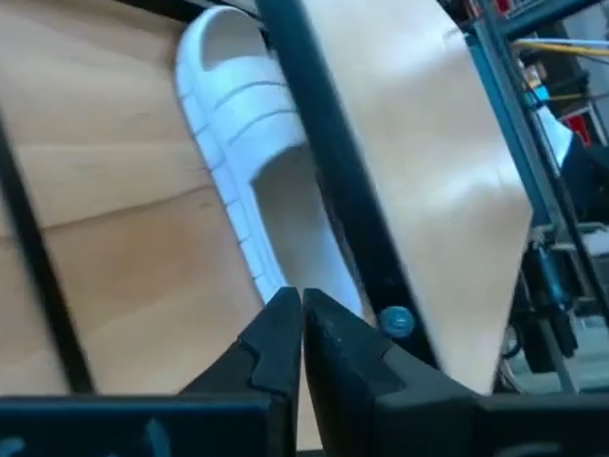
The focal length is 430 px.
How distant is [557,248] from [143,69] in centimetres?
57.3

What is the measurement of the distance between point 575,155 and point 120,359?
1.107 m

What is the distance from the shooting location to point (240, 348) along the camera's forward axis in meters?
0.072

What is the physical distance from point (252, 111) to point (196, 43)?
2.63 inches

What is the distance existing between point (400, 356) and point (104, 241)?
0.182 metres

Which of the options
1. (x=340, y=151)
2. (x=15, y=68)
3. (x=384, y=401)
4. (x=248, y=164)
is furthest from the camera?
(x=248, y=164)

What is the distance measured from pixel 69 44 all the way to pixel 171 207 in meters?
0.110

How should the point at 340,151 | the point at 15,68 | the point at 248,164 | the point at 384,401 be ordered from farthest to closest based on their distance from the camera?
1. the point at 248,164
2. the point at 15,68
3. the point at 340,151
4. the point at 384,401

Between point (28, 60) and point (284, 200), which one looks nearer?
point (28, 60)

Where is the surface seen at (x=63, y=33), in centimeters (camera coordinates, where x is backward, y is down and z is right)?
(-23.5, -11.3, -13.9)

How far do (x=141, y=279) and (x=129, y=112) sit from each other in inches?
4.17

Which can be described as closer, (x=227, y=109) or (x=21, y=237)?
(x=21, y=237)

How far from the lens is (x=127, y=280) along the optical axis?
0.213 metres

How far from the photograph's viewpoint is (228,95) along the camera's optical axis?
277 mm

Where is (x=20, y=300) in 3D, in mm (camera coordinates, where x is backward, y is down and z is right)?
(-168, 30, -119)

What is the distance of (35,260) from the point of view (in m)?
0.179

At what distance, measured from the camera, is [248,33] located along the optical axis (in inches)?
13.14

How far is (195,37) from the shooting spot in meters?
0.291

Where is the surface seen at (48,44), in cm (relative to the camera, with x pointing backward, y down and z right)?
(-22.5, -10.2, -14.2)

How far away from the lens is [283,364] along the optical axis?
66mm

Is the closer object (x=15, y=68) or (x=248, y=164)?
(x=15, y=68)

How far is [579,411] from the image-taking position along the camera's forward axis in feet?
0.120

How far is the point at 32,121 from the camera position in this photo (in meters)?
0.200
